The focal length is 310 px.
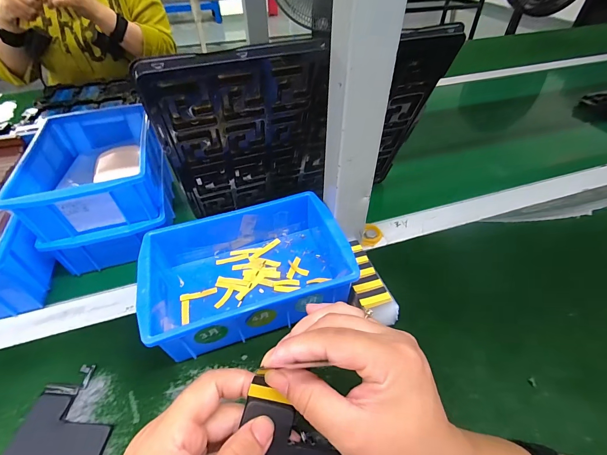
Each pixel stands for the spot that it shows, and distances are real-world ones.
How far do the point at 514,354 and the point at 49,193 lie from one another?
1.539 feet

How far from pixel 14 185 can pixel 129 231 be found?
0.114m

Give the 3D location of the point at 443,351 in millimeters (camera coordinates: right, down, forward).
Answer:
(137, 122, 301)

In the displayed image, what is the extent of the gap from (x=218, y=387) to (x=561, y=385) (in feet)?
0.960

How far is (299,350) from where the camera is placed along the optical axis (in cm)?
16.7

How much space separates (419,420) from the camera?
14.7 cm

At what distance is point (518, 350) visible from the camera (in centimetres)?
29.7

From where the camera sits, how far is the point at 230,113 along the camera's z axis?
0.288 meters

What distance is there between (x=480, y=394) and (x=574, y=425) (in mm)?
69

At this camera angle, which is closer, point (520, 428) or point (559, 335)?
point (520, 428)

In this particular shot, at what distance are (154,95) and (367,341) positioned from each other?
24.1 centimetres

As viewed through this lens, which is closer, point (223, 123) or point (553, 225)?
point (223, 123)

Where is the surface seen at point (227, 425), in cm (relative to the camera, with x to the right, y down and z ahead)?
(-4.4, 11.5, 17.8)

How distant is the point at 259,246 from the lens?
1.265ft

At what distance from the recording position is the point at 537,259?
367 mm

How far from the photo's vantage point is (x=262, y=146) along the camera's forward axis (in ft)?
1.104

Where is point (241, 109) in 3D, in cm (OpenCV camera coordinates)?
(-5.8, -11.1, 28.7)

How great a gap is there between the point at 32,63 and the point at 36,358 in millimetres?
897

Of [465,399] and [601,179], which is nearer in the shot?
[465,399]

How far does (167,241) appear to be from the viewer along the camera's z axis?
339 mm

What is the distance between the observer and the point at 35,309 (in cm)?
33.7

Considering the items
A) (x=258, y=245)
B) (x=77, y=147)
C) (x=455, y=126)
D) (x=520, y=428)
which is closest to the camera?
(x=520, y=428)

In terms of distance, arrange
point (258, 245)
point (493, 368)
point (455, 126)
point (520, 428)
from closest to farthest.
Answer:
point (520, 428), point (493, 368), point (258, 245), point (455, 126)
